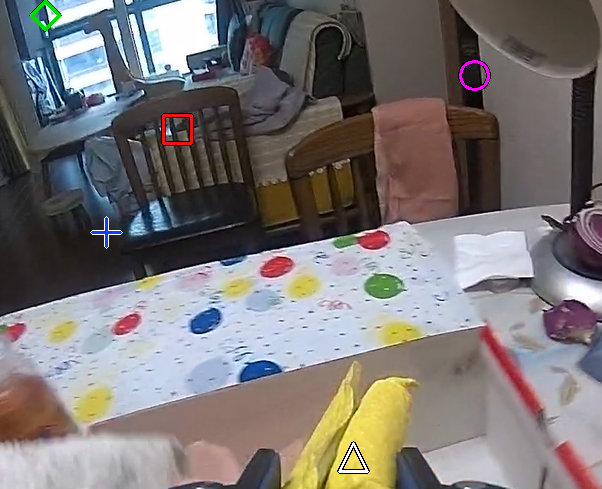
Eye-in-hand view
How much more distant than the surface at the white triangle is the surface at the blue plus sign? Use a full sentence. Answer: The distance from the camera to the surface at the blue plus sign exceeds that to the surface at the white triangle by 2.90 meters.
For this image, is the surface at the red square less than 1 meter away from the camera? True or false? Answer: false
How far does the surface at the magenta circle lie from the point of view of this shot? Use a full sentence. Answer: The camera is separated from the surface at the magenta circle by 2.28 meters.
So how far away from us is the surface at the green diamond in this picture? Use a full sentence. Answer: The scene depth at the surface at the green diamond is 4.42 meters.
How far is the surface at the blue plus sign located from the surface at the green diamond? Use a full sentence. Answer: As the crow flies, the surface at the blue plus sign to the surface at the green diamond is 2.70 meters.
